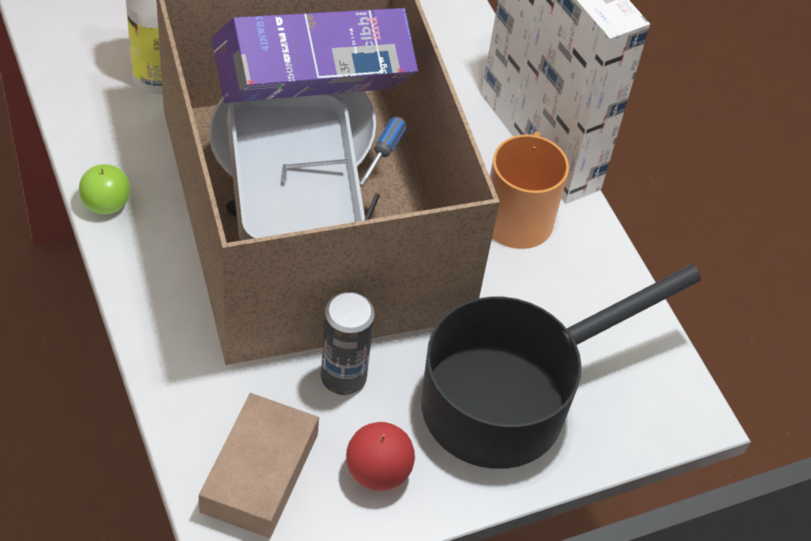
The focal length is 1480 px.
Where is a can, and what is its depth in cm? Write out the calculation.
Position in the image: (346, 343)
Edges: (322, 342), (370, 345)
Size in pixels = √((370 - 322)² + (345 - 342)²) = 48 px
Real size ≈ 5.1 cm
Depth = focal length × real size / size in pixels = 1480 × 5.1 / 48 = 157.2 cm
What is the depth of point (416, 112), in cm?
183.5
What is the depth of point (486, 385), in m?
1.696
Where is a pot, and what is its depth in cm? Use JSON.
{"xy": [514, 373], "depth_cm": 170.9}
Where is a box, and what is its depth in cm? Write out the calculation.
Position in the image: (258, 465)
Edges: (231, 523), (285, 405)
Size in pixels = √((285 - 231)² + (523 - 405)²) = 130 px
Real size ≈ 14.2 cm
Depth = focal length × real size / size in pixels = 1480 × 14.2 / 130 = 161.7 cm
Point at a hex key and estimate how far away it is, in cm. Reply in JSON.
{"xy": [309, 164], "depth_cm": 167.4}
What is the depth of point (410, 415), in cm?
166.8
